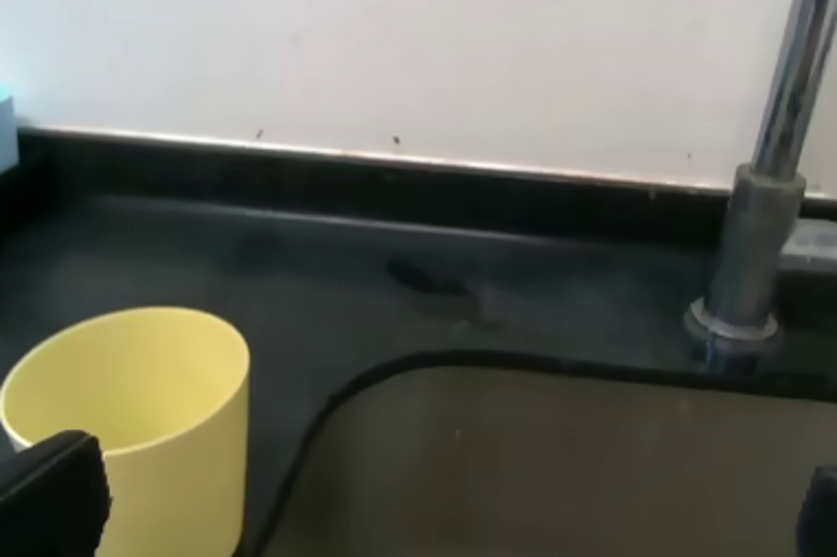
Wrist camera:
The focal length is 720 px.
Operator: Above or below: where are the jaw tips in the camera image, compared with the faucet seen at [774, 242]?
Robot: below
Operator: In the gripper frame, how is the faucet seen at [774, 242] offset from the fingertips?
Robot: right 0.167 meters, down 0.109 meters, forward 0.270 meters
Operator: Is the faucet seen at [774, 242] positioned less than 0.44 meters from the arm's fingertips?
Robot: yes
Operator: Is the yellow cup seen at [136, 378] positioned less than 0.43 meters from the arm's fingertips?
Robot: yes
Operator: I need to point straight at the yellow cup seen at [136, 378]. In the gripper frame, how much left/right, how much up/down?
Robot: left 0.126 meters, down 0.105 meters
